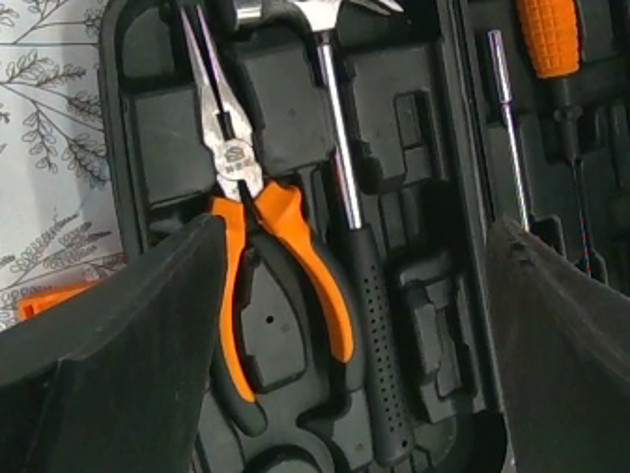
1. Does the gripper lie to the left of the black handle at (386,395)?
yes
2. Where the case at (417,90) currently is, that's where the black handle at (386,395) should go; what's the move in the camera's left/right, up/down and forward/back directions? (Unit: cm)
1cm to the right, 13cm up and 0cm forward
